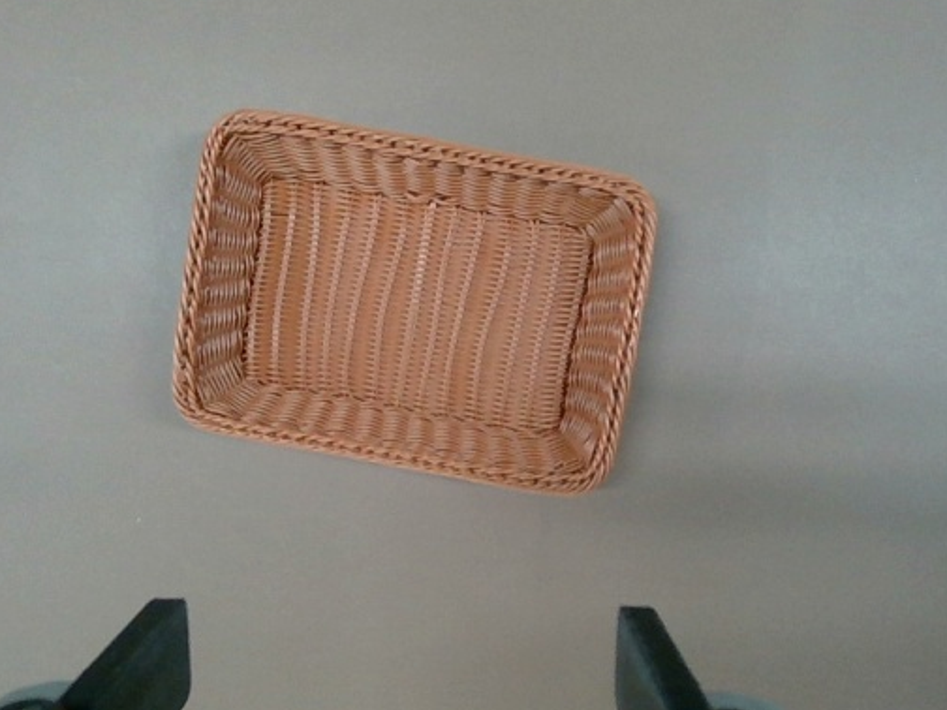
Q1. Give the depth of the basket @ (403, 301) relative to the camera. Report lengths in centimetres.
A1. 60.7 centimetres.

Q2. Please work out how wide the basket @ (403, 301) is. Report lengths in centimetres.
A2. 24.4 centimetres.

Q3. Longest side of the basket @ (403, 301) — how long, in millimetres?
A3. 345 millimetres.

